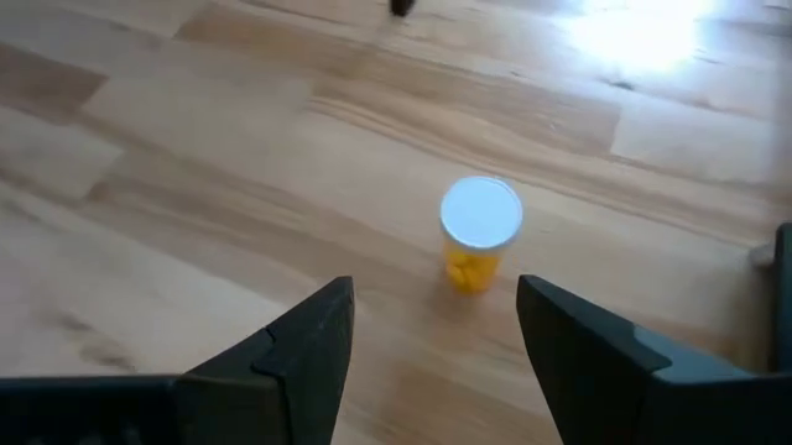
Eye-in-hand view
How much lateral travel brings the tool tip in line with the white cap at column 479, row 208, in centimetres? right: 1.4 cm
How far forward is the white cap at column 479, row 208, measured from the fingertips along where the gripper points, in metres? 0.028 m
